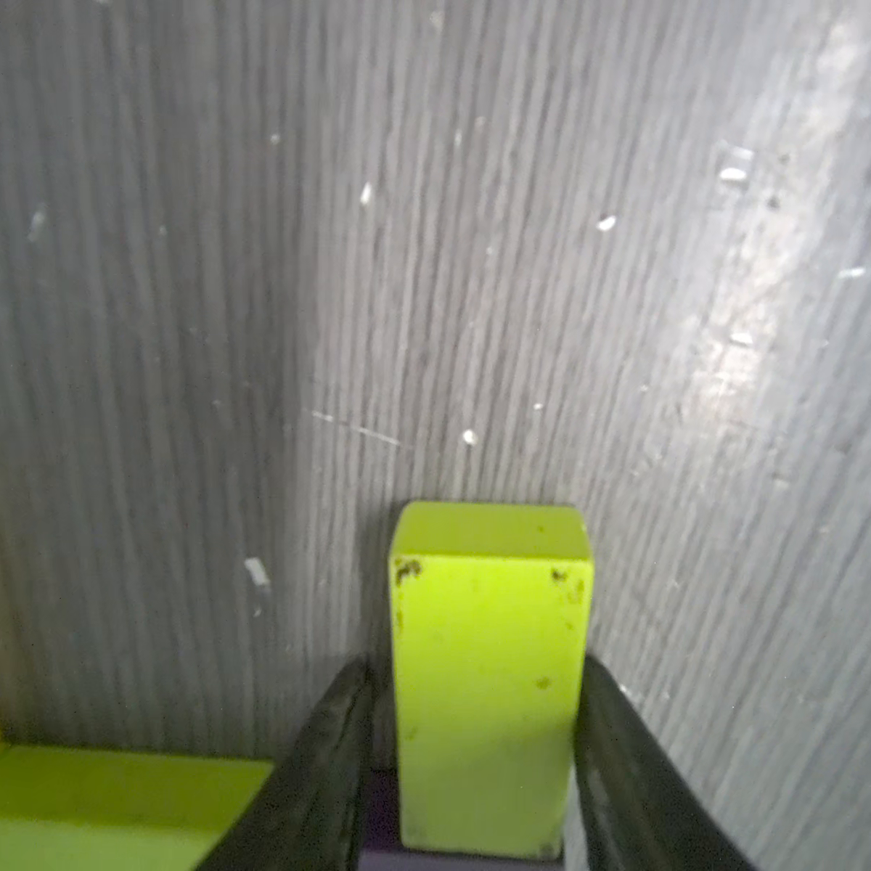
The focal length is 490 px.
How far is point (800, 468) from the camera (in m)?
0.078
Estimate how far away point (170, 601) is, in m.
0.092
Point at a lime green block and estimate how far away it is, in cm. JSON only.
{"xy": [486, 567], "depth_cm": 6.9}
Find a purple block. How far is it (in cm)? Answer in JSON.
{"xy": [380, 790], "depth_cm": 10.0}
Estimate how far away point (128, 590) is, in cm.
9.2
